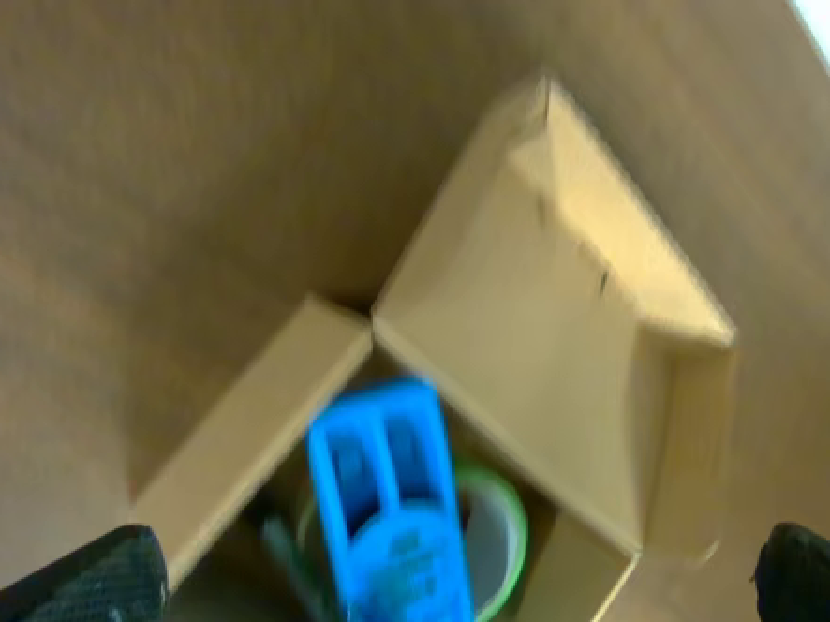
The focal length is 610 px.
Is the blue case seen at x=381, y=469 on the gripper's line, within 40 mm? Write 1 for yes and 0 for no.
0
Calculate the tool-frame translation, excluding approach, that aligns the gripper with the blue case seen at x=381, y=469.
left: 34 mm, down: 79 mm
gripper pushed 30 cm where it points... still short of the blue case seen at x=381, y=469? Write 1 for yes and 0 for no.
0
